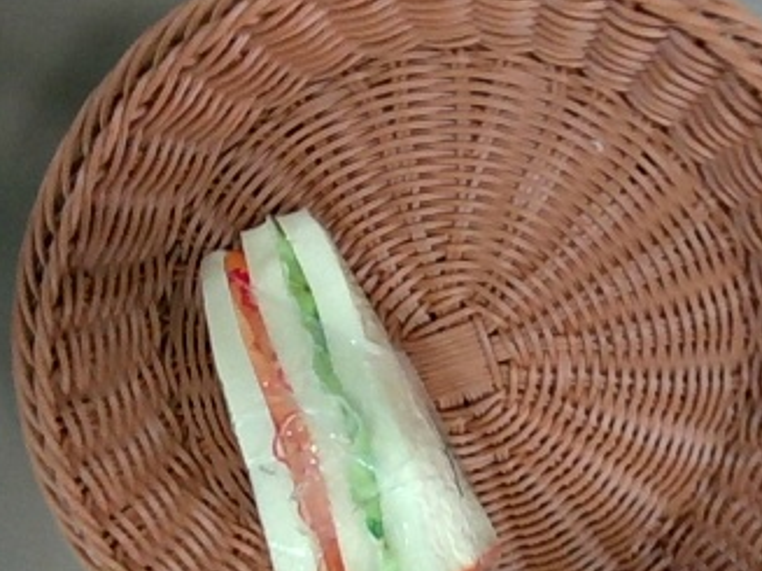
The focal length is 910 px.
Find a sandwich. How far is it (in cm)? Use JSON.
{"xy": [381, 539], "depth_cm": 25.1}
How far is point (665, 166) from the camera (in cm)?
31.3
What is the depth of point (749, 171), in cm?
29.2
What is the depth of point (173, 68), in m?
0.274
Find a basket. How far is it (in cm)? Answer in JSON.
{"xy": [618, 224], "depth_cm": 31.6}
